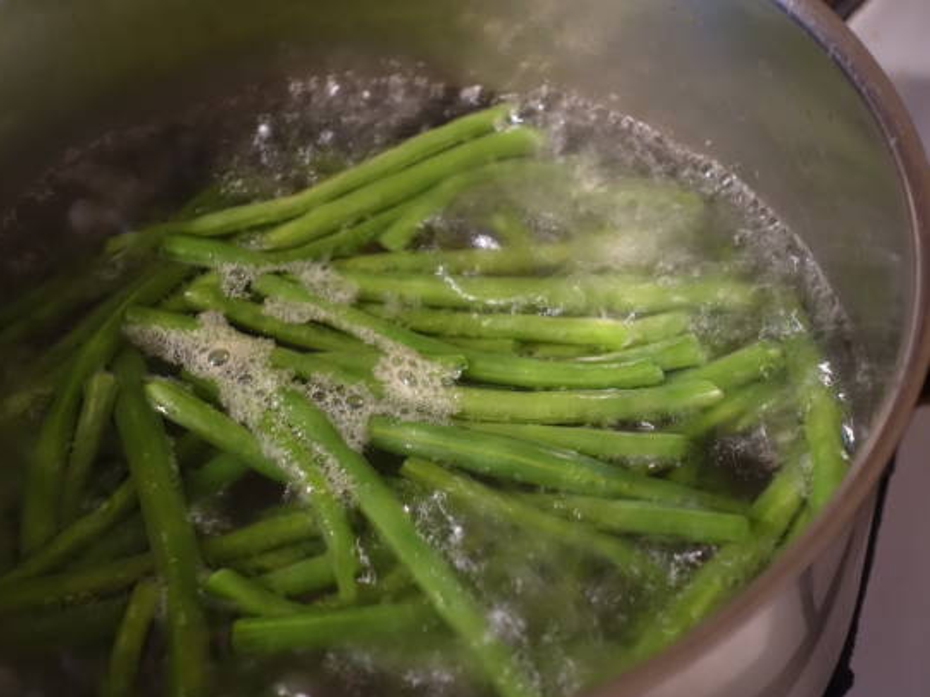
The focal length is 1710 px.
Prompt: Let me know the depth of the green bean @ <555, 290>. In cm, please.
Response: approximately 37.3 cm

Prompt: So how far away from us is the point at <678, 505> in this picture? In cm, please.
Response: approximately 34.0 cm

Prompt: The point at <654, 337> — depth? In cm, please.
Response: approximately 36.4 cm

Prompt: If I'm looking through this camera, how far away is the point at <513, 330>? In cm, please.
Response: approximately 36.6 cm

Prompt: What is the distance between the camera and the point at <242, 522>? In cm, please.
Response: approximately 35.3 cm

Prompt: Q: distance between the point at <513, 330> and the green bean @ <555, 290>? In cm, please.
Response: approximately 1.5 cm

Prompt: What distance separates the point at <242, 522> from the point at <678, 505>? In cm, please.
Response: approximately 8.9 cm

